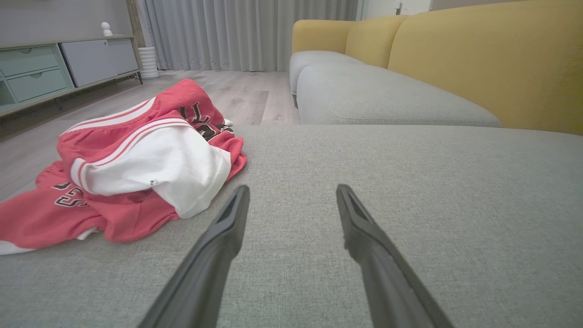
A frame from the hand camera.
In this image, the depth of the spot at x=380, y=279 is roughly 0.064 metres.
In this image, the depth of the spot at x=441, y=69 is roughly 0.999 metres.
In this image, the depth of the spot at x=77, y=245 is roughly 0.186 metres.
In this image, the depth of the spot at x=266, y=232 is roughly 0.199 metres.
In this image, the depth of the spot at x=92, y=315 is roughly 0.143 metres.
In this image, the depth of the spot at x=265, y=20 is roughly 3.144 metres.
